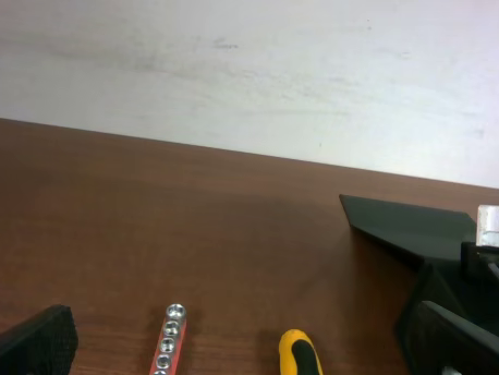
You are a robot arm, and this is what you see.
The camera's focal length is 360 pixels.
The lateral move that lines the hand up with the yellow-handled screwdriver is 39 mm right.
In the gripper frame, the yellow-handled screwdriver's up/down displacement from the approach line is 139 mm down.
Projected onto the approach axis, the distance from the fingertips to the yellow-handled screwdriver comes to 96 mm.
